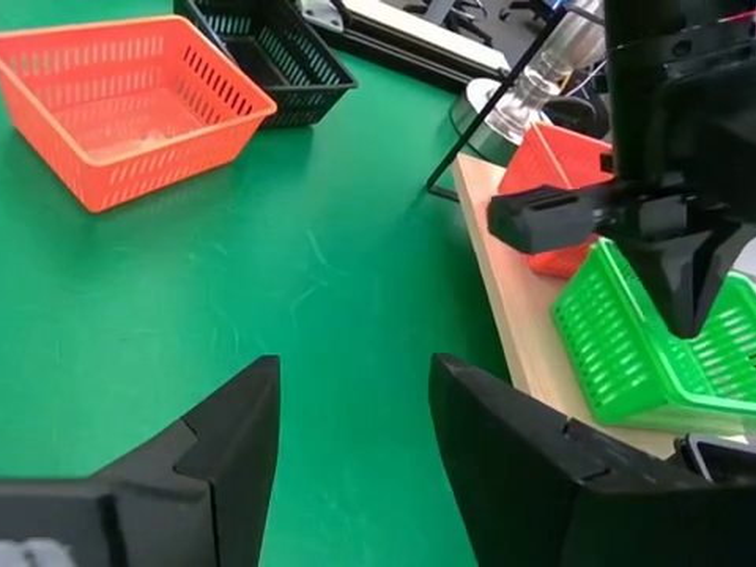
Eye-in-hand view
For the slowest grab of the orange basket seen at (139, 111), should the gripper parked at the left or right edge of the picture be used?
right

Should the camera swing left or right to bring the orange basket seen at (139, 111) toward the centre of the view?
left

Between the green basket seen at (717, 383) and the image centre, which has the larger pixel x-coordinate, the object or the centre?
the object

